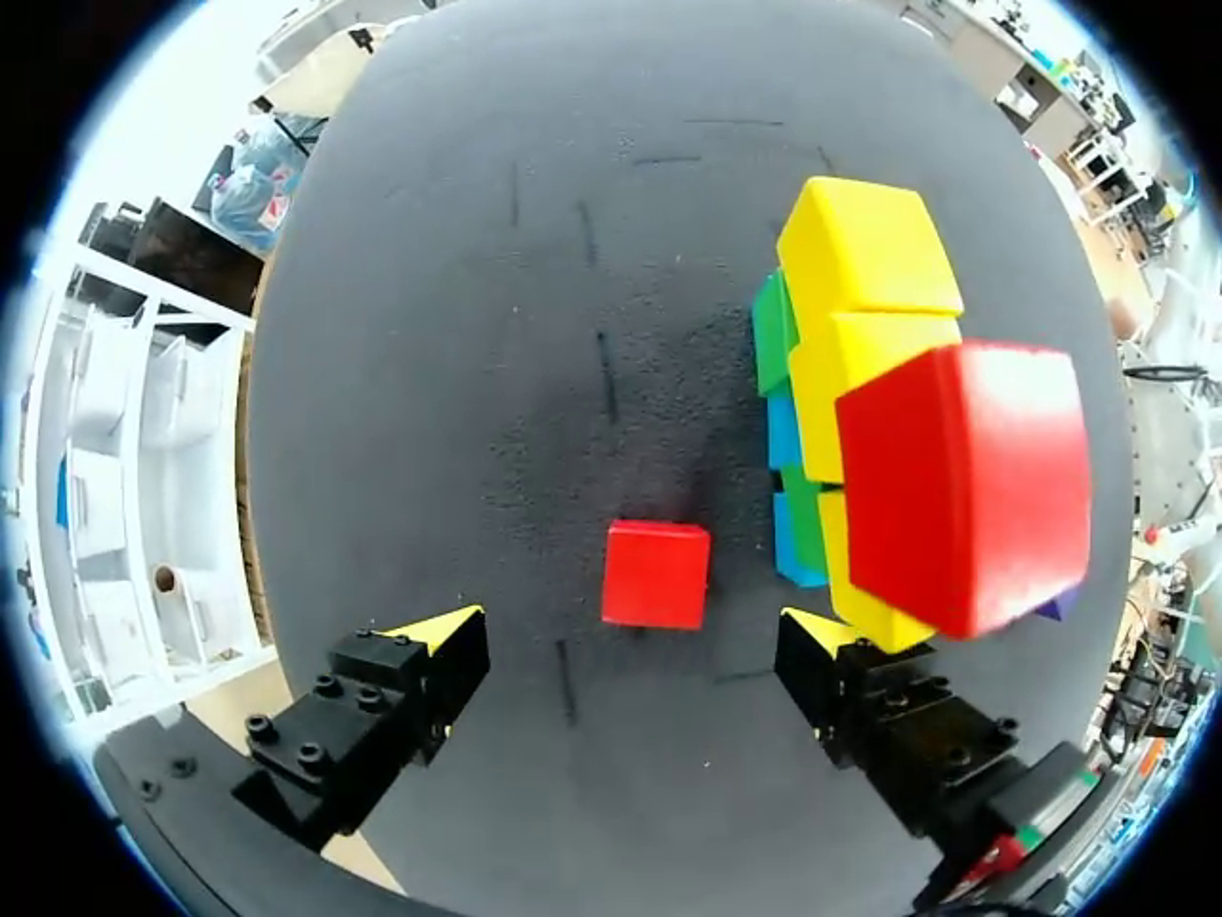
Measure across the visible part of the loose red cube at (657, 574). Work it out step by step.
True span ≈ 3.2 cm
Opposite edges: (603, 570), (707, 579)
Span in the image = √((707 - 603)² + (579 - 570)²) = 104 px
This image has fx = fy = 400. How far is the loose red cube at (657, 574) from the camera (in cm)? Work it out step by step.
Depth = focal length × true span / span in the image = 400 × 3.2 / 104 = 12.3 cm
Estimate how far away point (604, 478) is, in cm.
14.8
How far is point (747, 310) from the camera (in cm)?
14.9
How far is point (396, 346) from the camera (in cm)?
15.4
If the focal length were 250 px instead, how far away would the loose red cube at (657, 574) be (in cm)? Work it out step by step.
Depth = focal length × true span / span in the image = 250 × 3.2 / 104 = 7.7 cm
